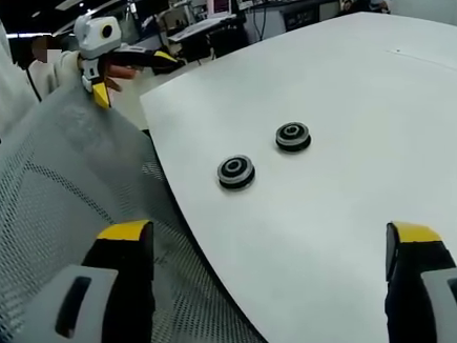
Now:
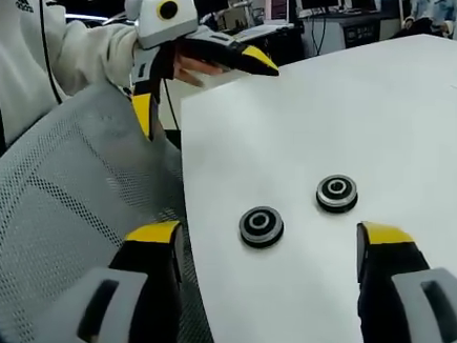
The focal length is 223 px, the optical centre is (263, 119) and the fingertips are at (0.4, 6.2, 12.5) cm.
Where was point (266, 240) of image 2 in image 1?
[241, 180]
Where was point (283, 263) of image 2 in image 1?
[260, 201]
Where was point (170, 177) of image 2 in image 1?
[144, 151]
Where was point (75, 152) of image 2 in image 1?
[61, 138]
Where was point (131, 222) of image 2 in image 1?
[117, 199]
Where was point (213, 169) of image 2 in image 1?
[183, 137]
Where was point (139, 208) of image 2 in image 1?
[121, 187]
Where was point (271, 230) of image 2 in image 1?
[244, 171]
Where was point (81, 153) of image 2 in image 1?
[66, 139]
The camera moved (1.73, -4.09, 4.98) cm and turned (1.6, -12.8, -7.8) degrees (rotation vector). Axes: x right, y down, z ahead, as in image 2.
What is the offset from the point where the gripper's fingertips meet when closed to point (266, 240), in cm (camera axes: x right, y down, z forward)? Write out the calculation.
Match in image 1: (241, 180)
Lens distortion: too large to triangulate
Depth ~ 17.8 cm
Right of the camera ~ 0.3 cm
Down from the camera ~ 10.8 cm
From the fingertips = (right, down, depth) - fingertips = (0.3, 10.8, 17.8) - (0.4, 6.2, 12.5) = (-0.1, 4.6, 5.3) cm
Between the fingers? no
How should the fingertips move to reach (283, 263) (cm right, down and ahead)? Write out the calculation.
Match in image 1: (260, 201)
Lens distortion: too large to triangulate
Depth ~ 16.8 cm
Right of the camera ~ 1.7 cm
Down from the camera ~ 12.8 cm
From the fingertips = (right, down, depth) - fingertips = (1.7, 12.8, 16.8) - (0.4, 6.2, 12.5) = (1.3, 6.6, 4.3) cm
Between the fingers? no
